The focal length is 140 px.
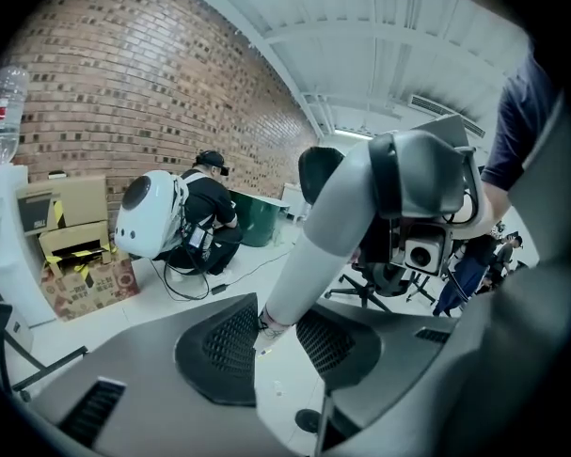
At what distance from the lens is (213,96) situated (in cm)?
92.9

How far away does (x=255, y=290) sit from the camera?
1.131m

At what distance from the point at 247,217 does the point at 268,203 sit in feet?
0.895

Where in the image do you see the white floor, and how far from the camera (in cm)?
(247, 280), 120.2 cm

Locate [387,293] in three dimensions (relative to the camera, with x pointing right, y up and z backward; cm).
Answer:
(76.4, -49.8, -91.3)

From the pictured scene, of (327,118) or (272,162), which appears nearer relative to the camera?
(272,162)

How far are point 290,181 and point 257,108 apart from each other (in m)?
1.949

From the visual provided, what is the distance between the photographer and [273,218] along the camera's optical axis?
1641mm

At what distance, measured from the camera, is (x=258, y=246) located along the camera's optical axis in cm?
179.7

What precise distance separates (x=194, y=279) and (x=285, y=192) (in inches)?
102.20

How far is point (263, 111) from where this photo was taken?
160.3 cm

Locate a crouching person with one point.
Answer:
(200,220)

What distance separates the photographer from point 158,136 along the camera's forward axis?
722 mm

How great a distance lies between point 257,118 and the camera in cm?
156.3

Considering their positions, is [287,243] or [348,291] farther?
[287,243]

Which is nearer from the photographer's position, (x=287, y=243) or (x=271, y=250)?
(x=271, y=250)

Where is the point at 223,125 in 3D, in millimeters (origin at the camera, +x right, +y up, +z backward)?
(-647, 1089, -1204)

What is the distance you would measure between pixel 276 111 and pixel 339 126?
109.09 inches

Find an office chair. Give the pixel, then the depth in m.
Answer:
(360, 290), 1.220 m

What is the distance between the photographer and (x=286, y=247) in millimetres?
2020
